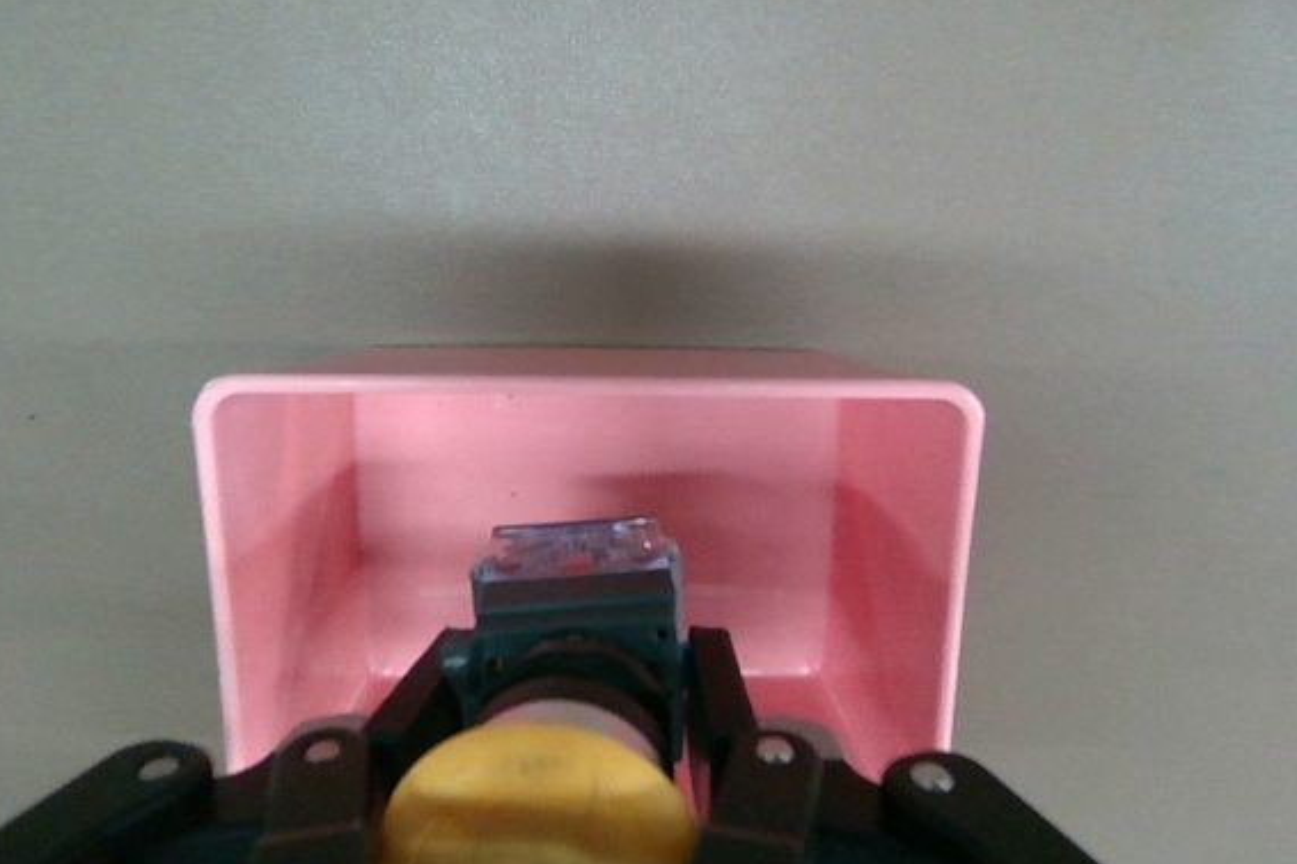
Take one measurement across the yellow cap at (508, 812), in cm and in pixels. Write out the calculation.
Physical size ~ 3.5 cm
Edge pixels: (386, 812), (688, 812)
Size in pixels = 688 - 386 = 302 px
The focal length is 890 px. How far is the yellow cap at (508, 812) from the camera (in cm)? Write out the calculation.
Depth = focal length * physical size / size in pixels = 890 * 3.5 / 302 = 10.3 cm
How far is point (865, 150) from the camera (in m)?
0.23
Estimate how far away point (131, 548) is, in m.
0.24
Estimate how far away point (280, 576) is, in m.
0.19
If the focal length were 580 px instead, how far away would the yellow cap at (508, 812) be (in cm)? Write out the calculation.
Depth = focal length * physical size / size in pixels = 580 * 3.5 / 302 = 6.7 cm
